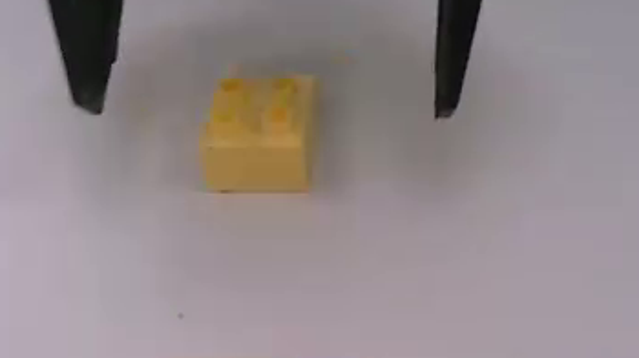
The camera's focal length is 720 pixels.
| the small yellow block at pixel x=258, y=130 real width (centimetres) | 3.2 |
